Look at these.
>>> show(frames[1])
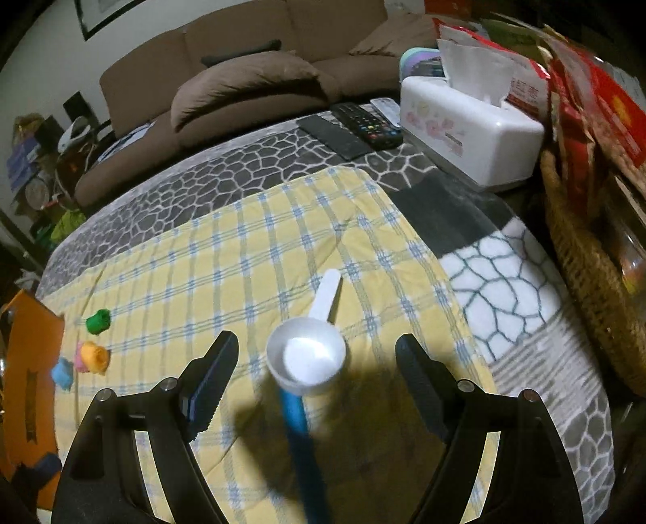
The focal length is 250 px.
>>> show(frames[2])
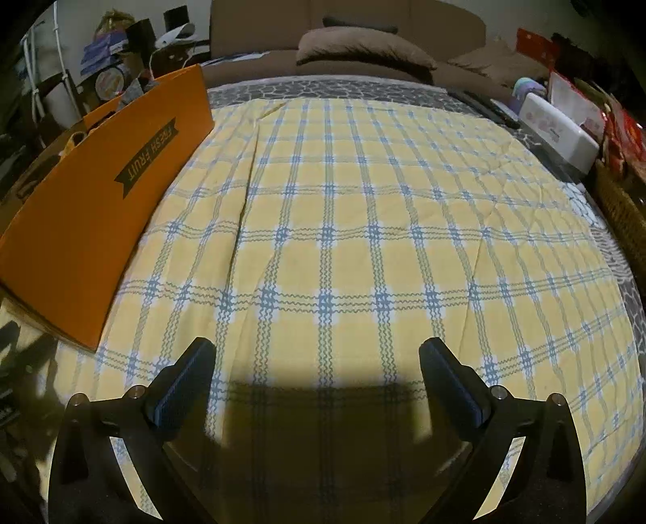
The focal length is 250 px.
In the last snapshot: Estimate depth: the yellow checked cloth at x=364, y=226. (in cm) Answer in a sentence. It's 15.4 centimeters away.
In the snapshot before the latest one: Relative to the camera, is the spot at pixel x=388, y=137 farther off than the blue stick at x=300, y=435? yes
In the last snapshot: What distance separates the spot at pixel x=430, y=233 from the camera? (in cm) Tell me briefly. Roughly 14.9 centimeters from the viewpoint.
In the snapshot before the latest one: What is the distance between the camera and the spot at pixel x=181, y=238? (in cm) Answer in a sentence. I'd say 25.4 centimeters.
